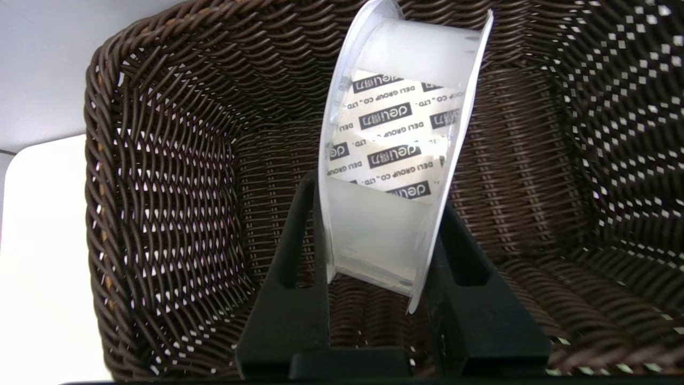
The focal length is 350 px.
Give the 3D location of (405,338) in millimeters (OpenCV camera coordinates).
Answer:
(30, 67, 159)

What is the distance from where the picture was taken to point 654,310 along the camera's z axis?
0.461ft

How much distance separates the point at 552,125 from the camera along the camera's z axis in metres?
0.222

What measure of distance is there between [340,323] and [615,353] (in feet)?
0.391

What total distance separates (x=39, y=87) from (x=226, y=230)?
0.174 m

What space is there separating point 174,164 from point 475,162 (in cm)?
19.7

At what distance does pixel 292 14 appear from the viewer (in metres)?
0.179

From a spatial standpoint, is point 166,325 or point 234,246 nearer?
point 166,325

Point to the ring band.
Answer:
[395,229]

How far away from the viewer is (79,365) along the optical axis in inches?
11.26

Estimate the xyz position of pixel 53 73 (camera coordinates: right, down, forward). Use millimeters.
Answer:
(-199, -84, 235)

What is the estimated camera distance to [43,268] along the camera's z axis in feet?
1.023

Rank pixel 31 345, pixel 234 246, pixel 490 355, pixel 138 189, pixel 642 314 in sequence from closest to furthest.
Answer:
pixel 490 355 → pixel 642 314 → pixel 138 189 → pixel 234 246 → pixel 31 345

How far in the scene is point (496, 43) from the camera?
8.60 inches

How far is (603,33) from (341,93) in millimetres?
170

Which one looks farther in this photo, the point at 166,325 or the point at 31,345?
the point at 31,345

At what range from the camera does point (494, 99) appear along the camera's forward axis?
0.766 feet

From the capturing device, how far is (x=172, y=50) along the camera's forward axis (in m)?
0.194
